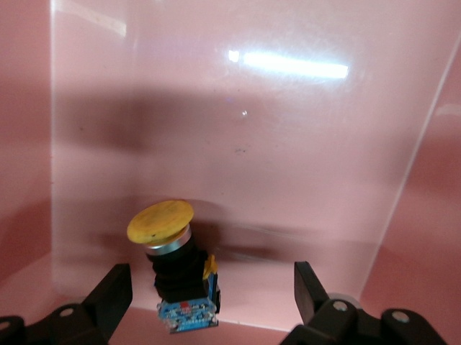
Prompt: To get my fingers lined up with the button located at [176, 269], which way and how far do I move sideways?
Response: Roughly 2.1 cm left for the button located at [176, 269].

